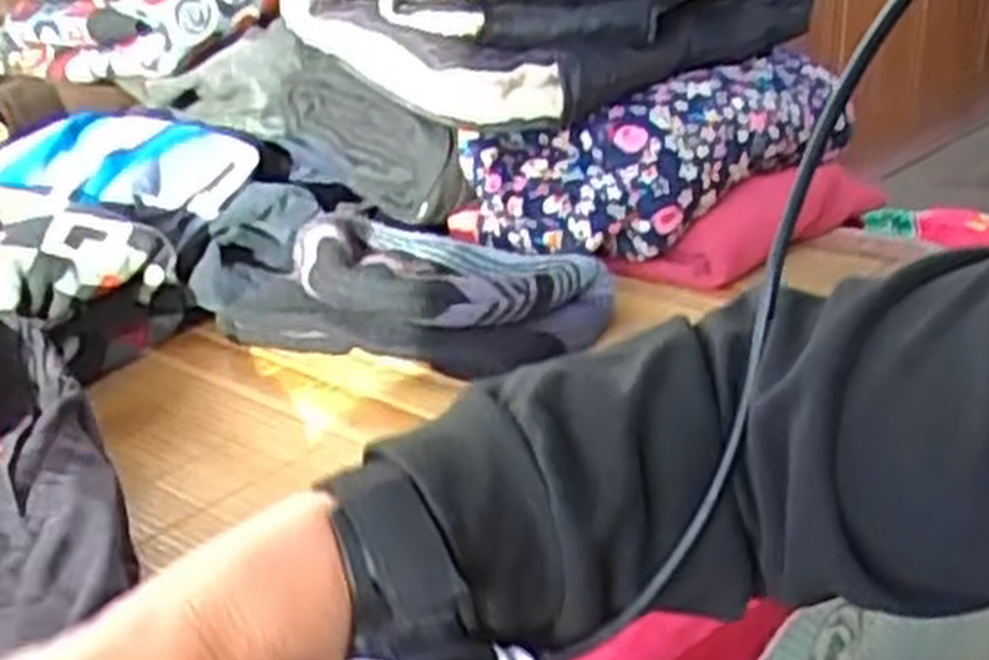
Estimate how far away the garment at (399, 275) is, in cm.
77.2
